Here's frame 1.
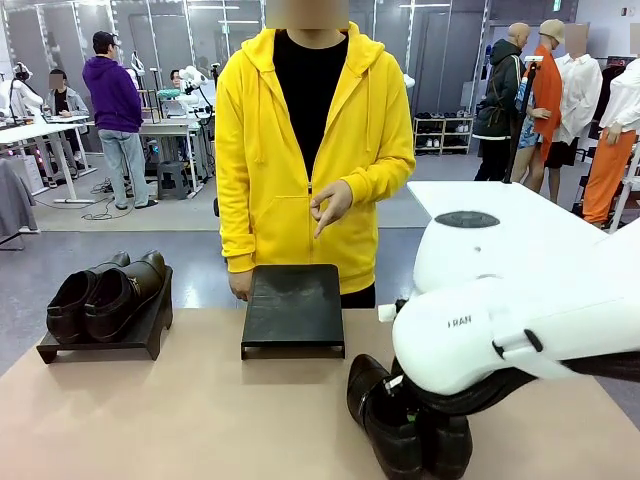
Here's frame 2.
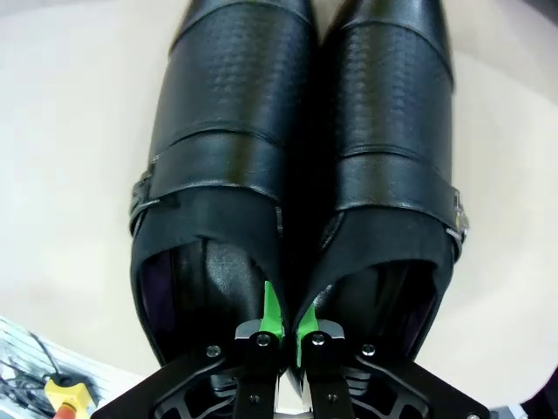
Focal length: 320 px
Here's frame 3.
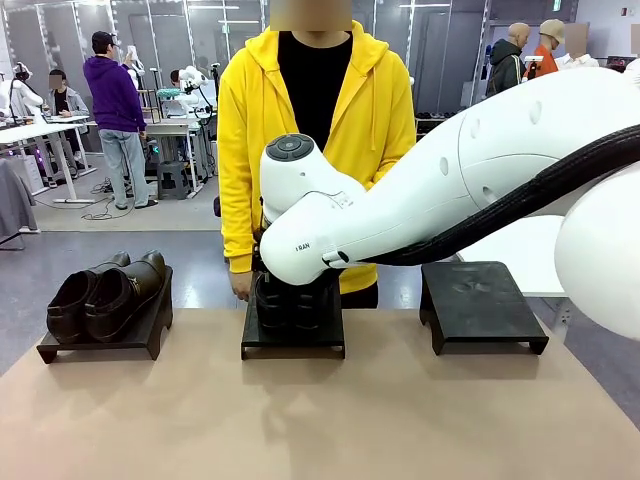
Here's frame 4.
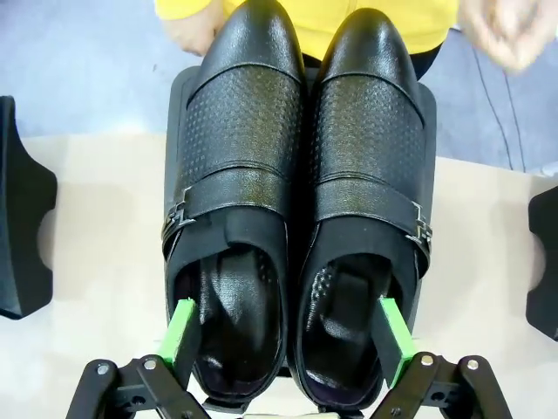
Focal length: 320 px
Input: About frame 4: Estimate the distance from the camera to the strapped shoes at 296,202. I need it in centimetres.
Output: 16.0 cm.
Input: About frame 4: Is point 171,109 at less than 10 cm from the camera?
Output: no
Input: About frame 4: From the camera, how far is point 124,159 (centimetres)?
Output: 34.3 cm or so.
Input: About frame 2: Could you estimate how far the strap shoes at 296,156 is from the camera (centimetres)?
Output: Somewhere near 12.4 cm.
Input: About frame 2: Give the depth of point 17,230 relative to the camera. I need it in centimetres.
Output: Its depth is about 21.9 cm.
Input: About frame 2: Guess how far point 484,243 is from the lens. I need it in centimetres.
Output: Somewhere near 21.6 cm.
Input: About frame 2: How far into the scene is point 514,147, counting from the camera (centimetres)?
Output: Point 514,147 sits about 19.2 cm away.
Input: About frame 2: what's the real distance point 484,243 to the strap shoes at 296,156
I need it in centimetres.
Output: Estimated: 18.7 cm.
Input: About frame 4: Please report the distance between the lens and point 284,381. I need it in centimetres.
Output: 30.8 cm or so.
